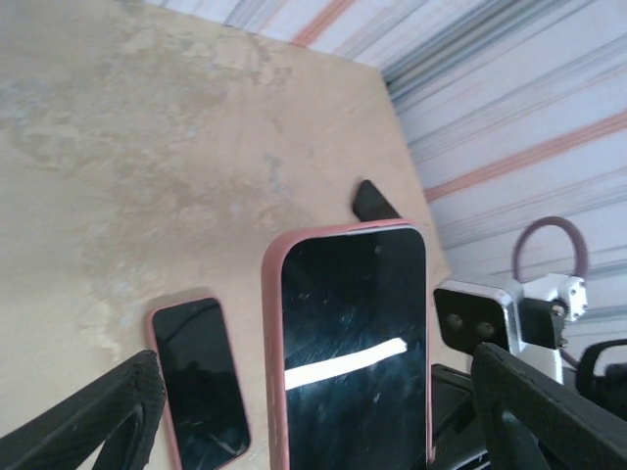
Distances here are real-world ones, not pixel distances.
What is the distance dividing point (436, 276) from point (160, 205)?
1.690ft

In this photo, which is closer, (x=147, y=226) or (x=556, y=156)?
(x=147, y=226)

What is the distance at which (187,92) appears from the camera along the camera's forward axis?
42.8 centimetres

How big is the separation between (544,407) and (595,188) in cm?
71.9

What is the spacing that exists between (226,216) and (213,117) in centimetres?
12.1

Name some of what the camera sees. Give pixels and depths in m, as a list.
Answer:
- pink phone case [272, 393]: 0.119 m

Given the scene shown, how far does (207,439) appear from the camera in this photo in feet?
1.079

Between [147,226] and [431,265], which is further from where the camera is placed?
[431,265]

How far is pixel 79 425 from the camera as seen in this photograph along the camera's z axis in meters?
0.065

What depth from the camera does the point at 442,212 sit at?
31.75 inches

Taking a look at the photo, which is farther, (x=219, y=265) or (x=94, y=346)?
(x=219, y=265)

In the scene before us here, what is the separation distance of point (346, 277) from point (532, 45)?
0.727 meters

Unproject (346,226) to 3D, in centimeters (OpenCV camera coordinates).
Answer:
(1.3, -0.2, 13.2)

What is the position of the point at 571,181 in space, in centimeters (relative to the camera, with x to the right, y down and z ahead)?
(44.9, -8.7, 64.8)

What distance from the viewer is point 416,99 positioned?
0.804 metres

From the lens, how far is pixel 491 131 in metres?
0.719

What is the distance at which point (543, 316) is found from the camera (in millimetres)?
185

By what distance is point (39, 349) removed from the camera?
27.3 cm
